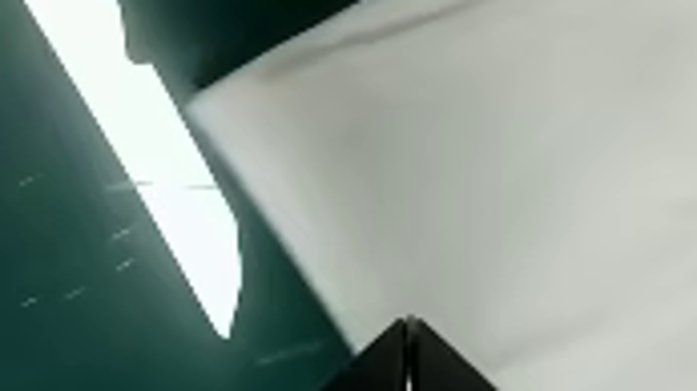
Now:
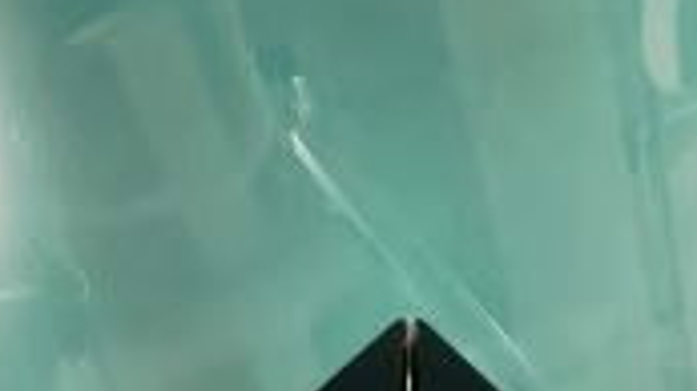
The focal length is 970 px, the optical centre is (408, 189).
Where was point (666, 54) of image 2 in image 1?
out of view
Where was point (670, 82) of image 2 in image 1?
out of view
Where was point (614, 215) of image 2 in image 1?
out of view
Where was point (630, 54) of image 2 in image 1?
out of view
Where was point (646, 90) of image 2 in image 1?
out of view
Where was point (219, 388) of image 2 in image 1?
out of view
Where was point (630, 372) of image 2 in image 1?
out of view
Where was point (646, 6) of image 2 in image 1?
out of view
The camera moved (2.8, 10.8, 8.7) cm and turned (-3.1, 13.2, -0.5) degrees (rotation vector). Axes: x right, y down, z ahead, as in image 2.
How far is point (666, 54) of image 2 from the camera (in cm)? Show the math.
In image 1: out of view, so can't triangulate
Depth by eye ≈ 35.2 cm
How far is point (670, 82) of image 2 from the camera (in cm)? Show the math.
In image 1: out of view, so can't triangulate
Depth by eye ≈ 35.7 cm
